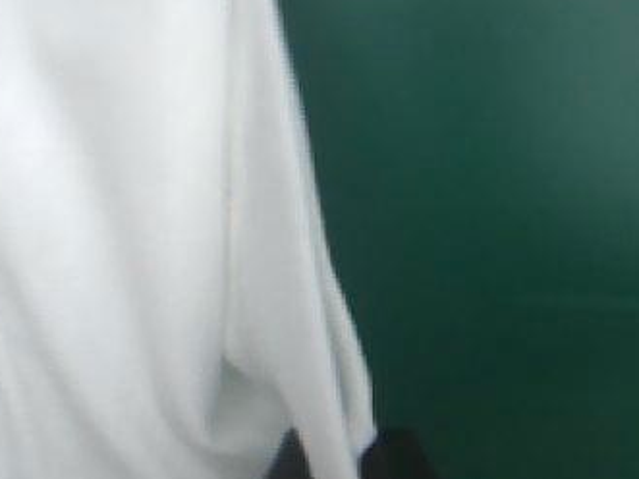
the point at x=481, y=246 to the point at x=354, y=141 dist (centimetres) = 2.6
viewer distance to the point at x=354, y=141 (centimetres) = 14.7
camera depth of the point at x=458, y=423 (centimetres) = 15.7
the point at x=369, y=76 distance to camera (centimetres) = 14.4
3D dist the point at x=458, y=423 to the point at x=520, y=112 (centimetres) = 5.2
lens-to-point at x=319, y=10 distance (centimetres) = 14.2
